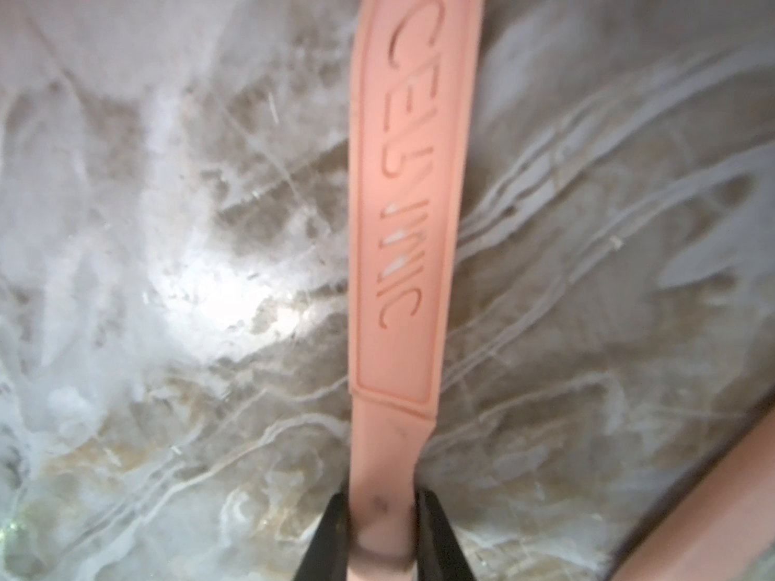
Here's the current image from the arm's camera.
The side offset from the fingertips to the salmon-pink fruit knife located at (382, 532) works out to 0.1 cm left.
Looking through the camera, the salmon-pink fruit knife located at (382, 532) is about 8.1 cm away.
